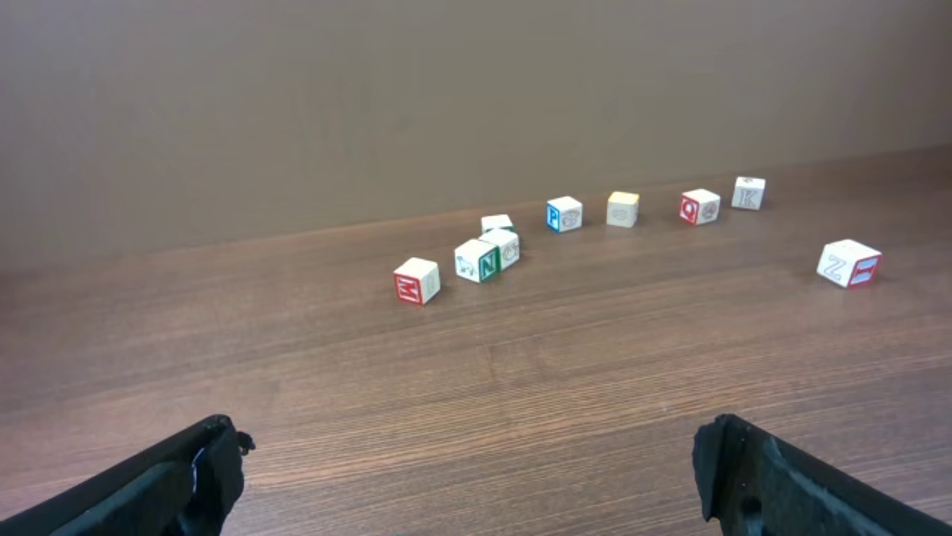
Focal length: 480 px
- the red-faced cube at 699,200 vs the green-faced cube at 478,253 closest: the green-faced cube
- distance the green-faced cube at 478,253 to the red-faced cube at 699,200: 26.2 centimetres
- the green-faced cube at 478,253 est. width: 4.4 centimetres
